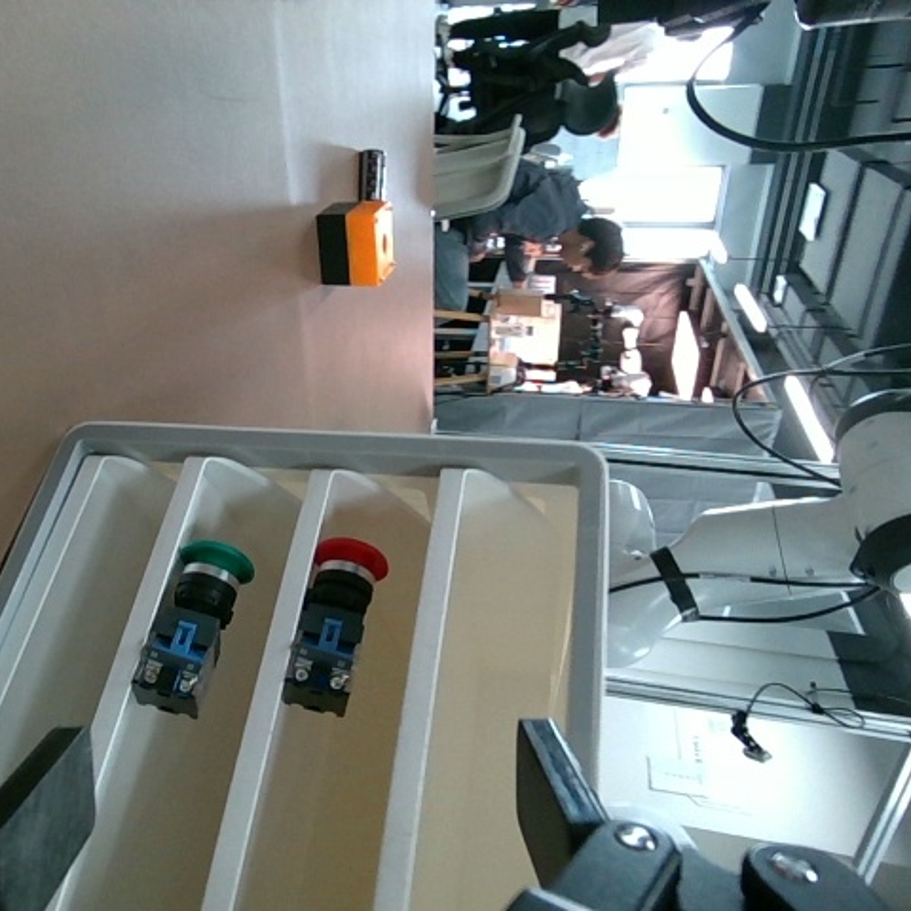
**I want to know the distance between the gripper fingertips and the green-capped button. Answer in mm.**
184 mm

